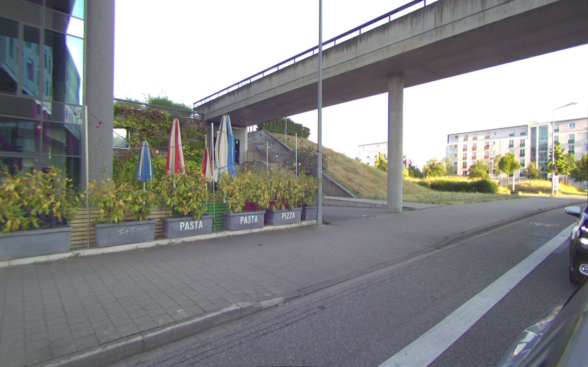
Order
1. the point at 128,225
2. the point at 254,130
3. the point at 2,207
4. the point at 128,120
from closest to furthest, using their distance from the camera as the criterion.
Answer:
the point at 2,207 < the point at 128,225 < the point at 128,120 < the point at 254,130

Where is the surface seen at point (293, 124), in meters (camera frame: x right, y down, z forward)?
(0.34, -5.29, 30.28)

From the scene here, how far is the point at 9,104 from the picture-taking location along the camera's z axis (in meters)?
11.1

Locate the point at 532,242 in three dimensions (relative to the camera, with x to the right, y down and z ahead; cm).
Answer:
(568, 140, 712)

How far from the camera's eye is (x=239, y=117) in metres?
21.0

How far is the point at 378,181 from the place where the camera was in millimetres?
26168

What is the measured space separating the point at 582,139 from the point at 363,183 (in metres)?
88.8

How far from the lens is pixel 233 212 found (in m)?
7.23

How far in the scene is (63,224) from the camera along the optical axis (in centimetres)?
554

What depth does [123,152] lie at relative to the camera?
18140 mm

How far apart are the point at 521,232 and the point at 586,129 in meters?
98.4

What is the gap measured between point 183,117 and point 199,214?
14.8m

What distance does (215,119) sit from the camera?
21.6m

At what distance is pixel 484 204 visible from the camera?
622 inches

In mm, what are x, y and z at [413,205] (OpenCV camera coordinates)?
(5941, 1183, 14575)

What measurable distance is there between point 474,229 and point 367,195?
467 inches

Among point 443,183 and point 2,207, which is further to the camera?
point 443,183

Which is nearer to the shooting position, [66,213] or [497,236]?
[66,213]

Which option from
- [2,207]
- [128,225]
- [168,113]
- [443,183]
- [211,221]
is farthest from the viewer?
[443,183]

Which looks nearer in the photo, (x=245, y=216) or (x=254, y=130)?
(x=245, y=216)

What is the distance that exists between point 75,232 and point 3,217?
3.84 feet

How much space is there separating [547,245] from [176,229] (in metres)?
8.18

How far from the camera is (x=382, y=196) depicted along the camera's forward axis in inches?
802
